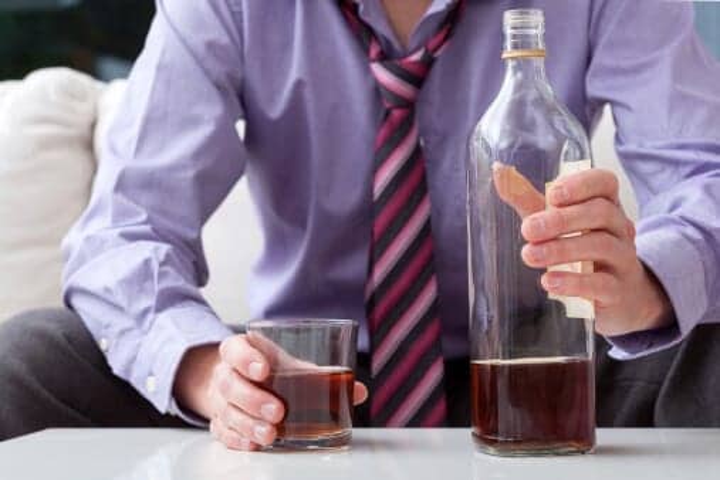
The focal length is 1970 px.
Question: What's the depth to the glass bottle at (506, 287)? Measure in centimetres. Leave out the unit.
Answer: 131.1

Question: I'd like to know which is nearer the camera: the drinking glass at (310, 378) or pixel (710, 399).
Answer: drinking glass at (310, 378)

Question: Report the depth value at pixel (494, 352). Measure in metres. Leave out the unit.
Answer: 1.311

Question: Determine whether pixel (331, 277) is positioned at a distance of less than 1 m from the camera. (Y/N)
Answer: N

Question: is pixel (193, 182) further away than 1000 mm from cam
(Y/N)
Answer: Y

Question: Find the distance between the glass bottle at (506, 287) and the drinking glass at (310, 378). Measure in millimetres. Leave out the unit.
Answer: 152

